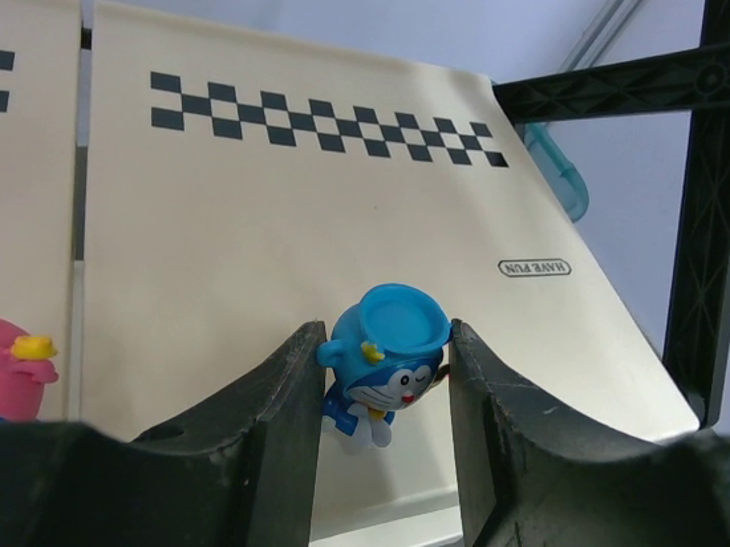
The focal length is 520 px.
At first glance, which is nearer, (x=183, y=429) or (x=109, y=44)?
(x=183, y=429)

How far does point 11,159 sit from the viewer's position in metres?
0.178

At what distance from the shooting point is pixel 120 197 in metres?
0.185

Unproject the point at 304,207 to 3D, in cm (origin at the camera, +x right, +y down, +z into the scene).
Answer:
(-2.5, -2.7, 21.5)

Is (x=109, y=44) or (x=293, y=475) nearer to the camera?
(x=293, y=475)

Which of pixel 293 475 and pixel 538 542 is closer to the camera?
pixel 538 542

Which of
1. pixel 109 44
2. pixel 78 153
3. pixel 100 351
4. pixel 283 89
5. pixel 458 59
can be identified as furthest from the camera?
pixel 458 59

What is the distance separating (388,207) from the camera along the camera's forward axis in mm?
235

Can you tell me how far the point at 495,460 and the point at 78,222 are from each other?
0.161 m

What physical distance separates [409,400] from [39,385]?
0.081m

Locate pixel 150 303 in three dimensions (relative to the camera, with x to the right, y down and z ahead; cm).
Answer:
(-6.7, 0.9, 16.4)

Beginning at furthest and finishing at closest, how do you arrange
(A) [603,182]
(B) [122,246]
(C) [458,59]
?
(A) [603,182] > (C) [458,59] > (B) [122,246]

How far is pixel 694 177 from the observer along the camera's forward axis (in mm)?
235

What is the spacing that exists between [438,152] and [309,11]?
0.325 m

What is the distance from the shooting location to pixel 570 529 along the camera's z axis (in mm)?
54

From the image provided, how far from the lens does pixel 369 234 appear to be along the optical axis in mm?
219

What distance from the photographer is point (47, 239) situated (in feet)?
0.541

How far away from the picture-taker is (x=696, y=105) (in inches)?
8.89

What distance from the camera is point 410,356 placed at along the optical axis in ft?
0.392

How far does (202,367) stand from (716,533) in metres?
0.144

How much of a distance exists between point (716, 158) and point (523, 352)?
0.128 metres

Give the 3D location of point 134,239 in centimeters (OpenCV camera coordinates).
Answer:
(-7.7, -1.1, 17.6)

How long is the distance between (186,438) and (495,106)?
0.300 metres
